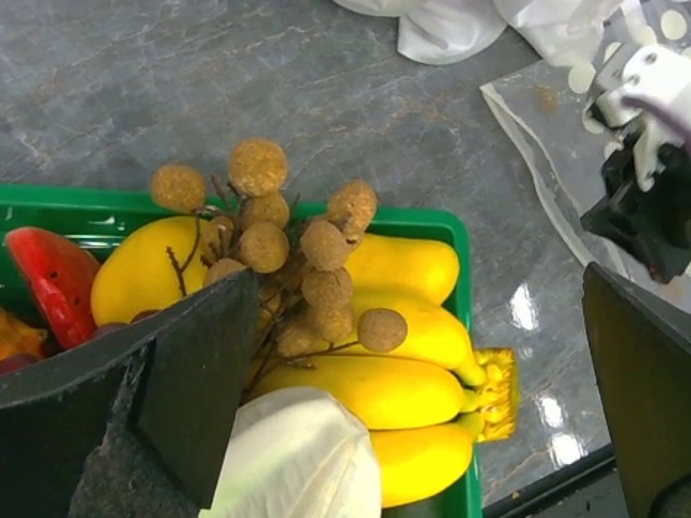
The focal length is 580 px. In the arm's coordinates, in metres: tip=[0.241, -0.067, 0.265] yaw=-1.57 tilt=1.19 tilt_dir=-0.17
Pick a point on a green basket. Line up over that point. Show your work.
Green basket: at (97, 218)
Where the gripper would land: (302, 322)
Offset right in the picture ≈ -0.103 m
Offset up in the picture ≈ 0.055 m
Picture right, in the arm's axes = (cos(yaw), sin(yaw)) = (cos(-1.57), sin(-1.57)) = (0.001, -1.000)
Picture up, in the arm's axes = (-sin(yaw), cos(yaw)) = (1.000, 0.001)
Move = offset right * picture right + offset up * picture up = -0.103 * (0.001, -1.000) + 0.055 * (1.000, 0.001) = (0.055, 0.103) m
Goal = tip + move = (0.241, -0.067) + (0.055, 0.103) = (0.296, 0.036) m
Length of the move = sqrt(0.055^2 + 0.103^2) = 0.117 m
Lined up before the move (within 0.02 m)? 0.117 >= 0.02, so no
